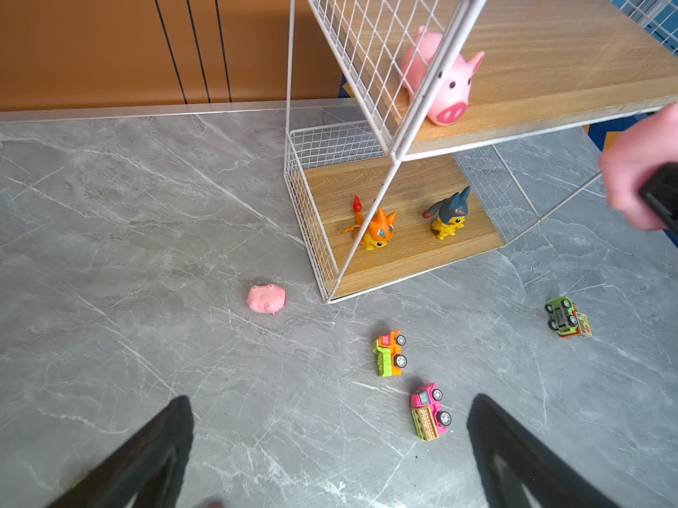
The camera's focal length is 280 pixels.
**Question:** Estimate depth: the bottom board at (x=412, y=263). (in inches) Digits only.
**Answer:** 15.7

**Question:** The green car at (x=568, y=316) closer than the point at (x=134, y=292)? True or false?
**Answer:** false

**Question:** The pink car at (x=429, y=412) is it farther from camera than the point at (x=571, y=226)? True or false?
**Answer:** false

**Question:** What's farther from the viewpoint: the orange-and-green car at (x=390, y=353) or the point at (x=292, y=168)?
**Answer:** point at (x=292, y=168)

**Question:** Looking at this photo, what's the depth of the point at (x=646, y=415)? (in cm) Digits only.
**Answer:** 39.1

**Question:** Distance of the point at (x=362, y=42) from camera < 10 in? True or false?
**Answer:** true

